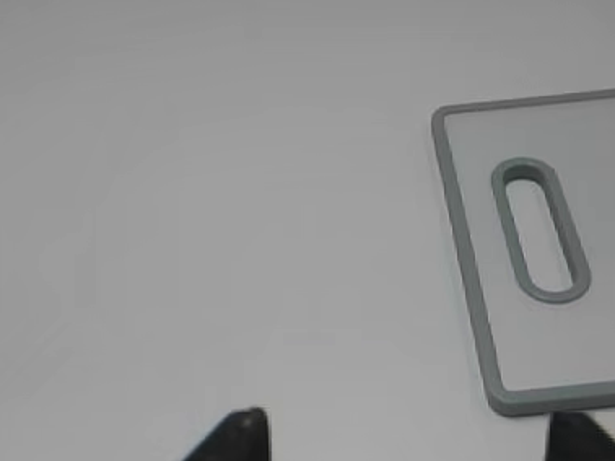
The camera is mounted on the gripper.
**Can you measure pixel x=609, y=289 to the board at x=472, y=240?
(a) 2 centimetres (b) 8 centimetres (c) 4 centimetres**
b

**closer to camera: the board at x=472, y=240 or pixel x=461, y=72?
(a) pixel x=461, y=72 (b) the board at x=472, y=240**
b

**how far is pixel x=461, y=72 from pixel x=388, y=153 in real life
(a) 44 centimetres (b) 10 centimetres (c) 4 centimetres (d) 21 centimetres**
b

